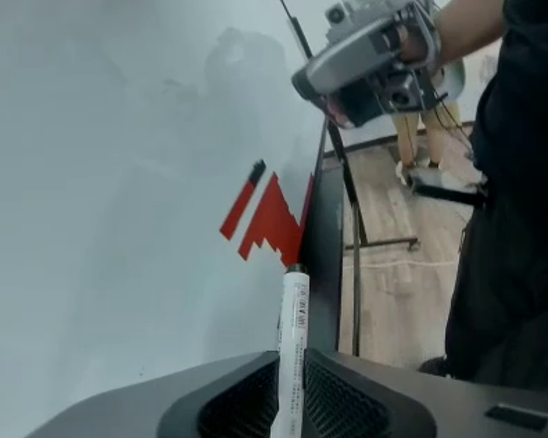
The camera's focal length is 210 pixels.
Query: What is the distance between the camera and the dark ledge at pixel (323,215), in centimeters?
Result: 24.6
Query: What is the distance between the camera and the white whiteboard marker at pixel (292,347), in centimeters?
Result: 9.6
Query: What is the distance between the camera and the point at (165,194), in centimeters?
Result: 10.3
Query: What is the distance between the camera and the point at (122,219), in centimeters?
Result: 8.3
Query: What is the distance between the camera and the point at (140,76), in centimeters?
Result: 10.0
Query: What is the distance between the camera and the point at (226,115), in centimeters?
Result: 16.4
